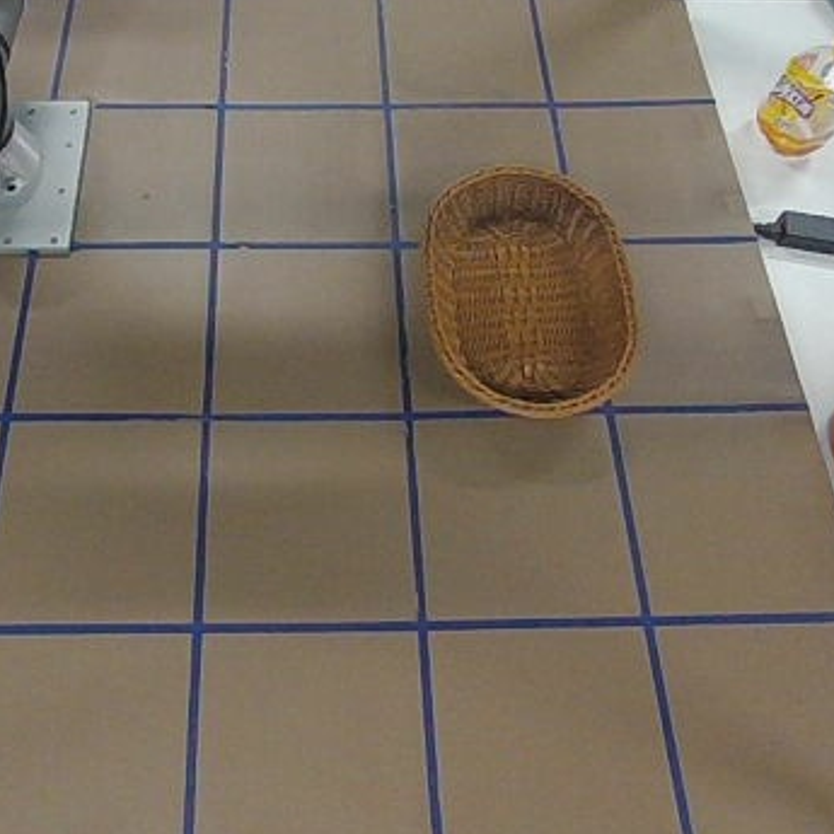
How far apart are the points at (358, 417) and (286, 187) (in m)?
0.35
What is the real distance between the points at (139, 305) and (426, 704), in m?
0.57
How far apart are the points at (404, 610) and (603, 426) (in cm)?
32.3
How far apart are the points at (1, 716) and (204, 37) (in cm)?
95.7
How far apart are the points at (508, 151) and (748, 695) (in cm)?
72.2
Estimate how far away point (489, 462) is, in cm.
103.3
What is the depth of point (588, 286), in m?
1.11
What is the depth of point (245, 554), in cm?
98.3
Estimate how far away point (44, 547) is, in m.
0.99
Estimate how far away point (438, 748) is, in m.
0.89
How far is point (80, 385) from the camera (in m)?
1.08
